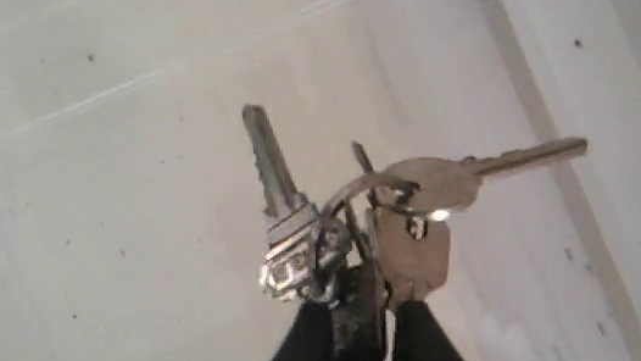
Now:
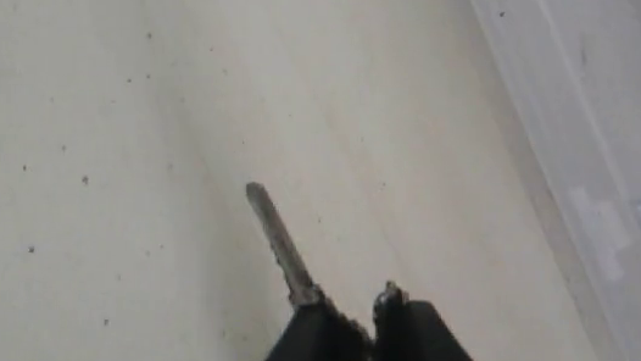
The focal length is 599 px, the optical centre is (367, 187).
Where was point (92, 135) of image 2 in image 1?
[103, 207]
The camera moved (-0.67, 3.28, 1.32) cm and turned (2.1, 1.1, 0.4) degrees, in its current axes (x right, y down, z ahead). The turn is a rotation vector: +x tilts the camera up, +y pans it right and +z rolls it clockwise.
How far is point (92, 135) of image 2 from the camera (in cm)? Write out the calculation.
In image 1: (103, 207)
Lens distortion: small
With the camera's turn undone = (103, 207) rotated by (-2.1, -1.1, -0.4) degrees = (89, 231)
Shift in y = 231 - 135 = 96 px
Pixels from centre = 231 - 187 = 44 px
Depth = (focal length × move down - pixels from centre × move ahead) / shift = (599 × 3.28 - 44 × 1.32) / 96 = (1964.72 - 58.08) / 96 = 1906.64 / 96 = 19.9 cm
